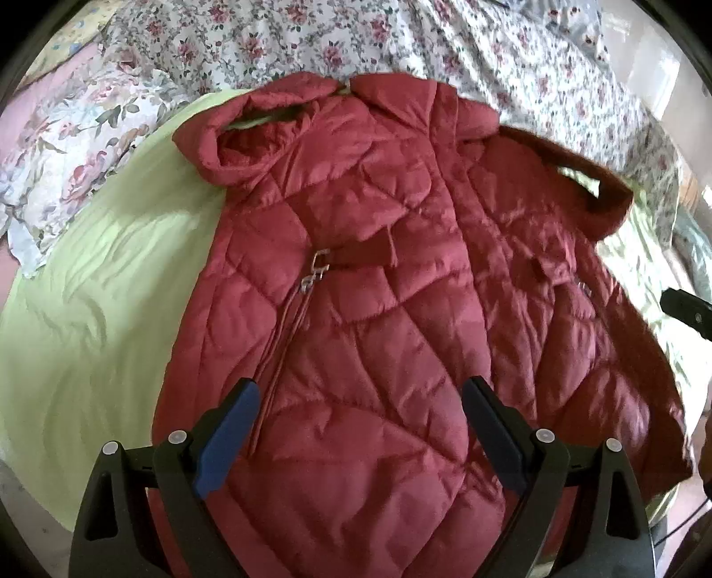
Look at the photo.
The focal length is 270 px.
which nearer the spot at pixel x=300, y=459 vs the spot at pixel x=198, y=248 ... The spot at pixel x=300, y=459.
the spot at pixel x=360, y=478 distance to camera ... 14.8 cm.
the spot at pixel x=400, y=152 depth from viewpoint ... 31.9 cm.
the spot at pixel x=232, y=101 camera range ... 23.7 cm.
